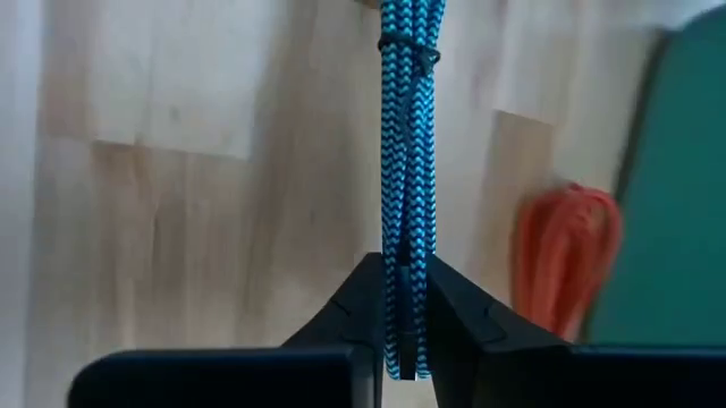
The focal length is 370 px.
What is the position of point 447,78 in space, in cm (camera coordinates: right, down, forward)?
(2.9, -4.6, 13.4)

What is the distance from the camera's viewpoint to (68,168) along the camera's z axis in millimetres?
84

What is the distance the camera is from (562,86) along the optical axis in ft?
0.545

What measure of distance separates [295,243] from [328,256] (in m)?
0.012

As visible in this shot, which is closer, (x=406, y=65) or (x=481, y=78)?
(x=406, y=65)

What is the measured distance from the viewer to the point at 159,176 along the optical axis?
93 millimetres

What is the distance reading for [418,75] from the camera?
0.092m

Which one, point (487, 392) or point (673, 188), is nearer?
point (487, 392)

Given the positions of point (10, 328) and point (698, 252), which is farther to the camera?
point (698, 252)

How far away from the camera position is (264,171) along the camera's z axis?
10.6 cm

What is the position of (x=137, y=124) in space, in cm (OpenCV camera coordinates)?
(-5.7, -2.0, 9.0)

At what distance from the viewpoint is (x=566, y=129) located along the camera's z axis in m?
0.172

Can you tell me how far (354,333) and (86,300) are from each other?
73mm

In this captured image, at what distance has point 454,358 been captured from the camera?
7.0 cm

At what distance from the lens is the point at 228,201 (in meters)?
0.103

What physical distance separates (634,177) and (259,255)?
7.56 inches

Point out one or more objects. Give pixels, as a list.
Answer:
- teal braided USB cable (406, 136)

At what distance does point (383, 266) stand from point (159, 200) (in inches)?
2.37
